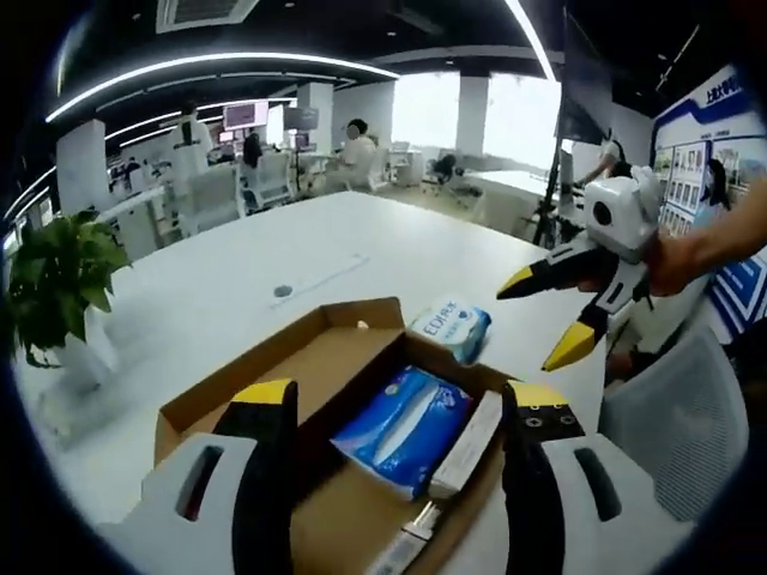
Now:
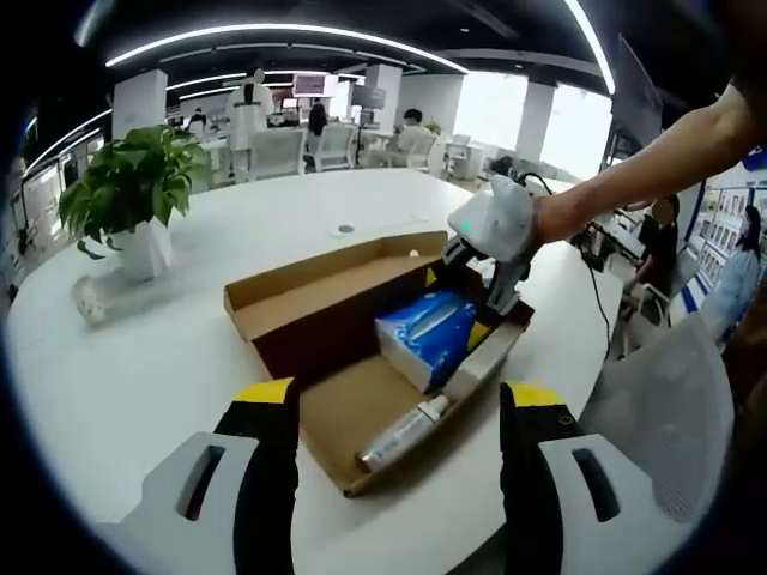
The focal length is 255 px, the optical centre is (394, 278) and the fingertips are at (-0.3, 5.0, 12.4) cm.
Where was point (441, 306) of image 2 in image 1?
[409, 401]
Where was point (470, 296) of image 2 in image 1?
[442, 372]
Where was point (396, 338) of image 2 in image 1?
[362, 463]
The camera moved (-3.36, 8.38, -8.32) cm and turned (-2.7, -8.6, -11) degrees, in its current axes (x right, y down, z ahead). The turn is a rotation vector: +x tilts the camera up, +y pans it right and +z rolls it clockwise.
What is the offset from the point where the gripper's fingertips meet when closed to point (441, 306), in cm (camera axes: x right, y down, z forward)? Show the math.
Match in image 1: (409, 401)
Lens distortion: too large to triangulate
Estimated depth ~ 32.1 cm
Right of the camera = (x - centre x) * depth / focal length = (441 - 394) * 32.1 / 255 = 5.9 cm
Down from the camera = (y - centre y) * depth / focal length = (306 - 278) * 32.1 / 255 = 3.5 cm
Offset = (right, down, depth) - fingertips = (5.9, 3.5, 32.1) - (-0.3, 5.0, 12.4) = (6.2, -1.5, 19.7) cm
Is that point where the fingertips would close? no
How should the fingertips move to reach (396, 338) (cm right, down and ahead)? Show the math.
Match in image 1: (362, 463)
Lens distortion: too large to triangulate
Estimated depth ~ 28.3 cm
Right of the camera = (x - centre x) * depth / focal length = (396 - 394) * 28.3 / 255 = 0.2 cm
Down from the camera = (y - centre y) * depth / focal length = (338 - 278) * 28.3 / 255 = 6.7 cm
Offset = (right, down, depth) - fingertips = (0.2, 6.7, 28.3) - (-0.3, 5.0, 12.4) = (0.5, 1.7, 15.9) cm
Is that point where the fingertips would close? no
